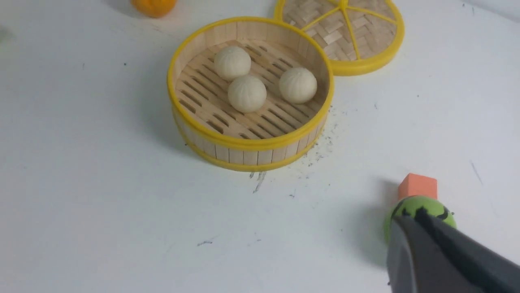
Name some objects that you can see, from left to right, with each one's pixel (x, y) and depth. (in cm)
1. bamboo steamer basket: [275, 136], 49.1 cm
2. woven bamboo steamer lid: [358, 37], 59.7 cm
3. green round object: [409, 205], 40.0 cm
4. orange block: [413, 184], 44.6 cm

